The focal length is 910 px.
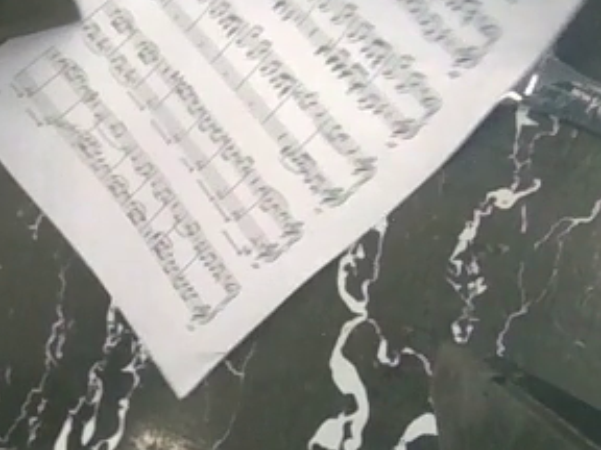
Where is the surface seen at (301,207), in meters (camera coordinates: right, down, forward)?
(-0.001, -0.008, 0.441)

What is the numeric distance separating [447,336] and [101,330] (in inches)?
7.50

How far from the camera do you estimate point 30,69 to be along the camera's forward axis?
21.54 inches

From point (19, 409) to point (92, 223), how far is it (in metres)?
0.113

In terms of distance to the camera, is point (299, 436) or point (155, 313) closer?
point (299, 436)

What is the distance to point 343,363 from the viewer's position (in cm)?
41.3

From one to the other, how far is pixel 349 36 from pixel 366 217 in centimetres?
8.9

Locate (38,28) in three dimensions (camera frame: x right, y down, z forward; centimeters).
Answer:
(-14.0, -10.4, 46.9)

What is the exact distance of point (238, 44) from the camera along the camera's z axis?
475mm

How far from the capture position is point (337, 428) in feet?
1.338

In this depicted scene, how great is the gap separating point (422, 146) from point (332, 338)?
9.6 cm

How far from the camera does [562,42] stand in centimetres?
40.1

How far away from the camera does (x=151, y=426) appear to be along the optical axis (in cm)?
45.3

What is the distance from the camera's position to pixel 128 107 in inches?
19.86

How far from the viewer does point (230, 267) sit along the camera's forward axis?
45.2 cm

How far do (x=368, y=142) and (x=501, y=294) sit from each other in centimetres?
9.6

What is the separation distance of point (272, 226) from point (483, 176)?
10.4 cm

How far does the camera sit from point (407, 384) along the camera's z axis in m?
0.397

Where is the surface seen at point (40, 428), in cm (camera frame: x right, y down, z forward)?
(-14.4, 11.3, 48.5)
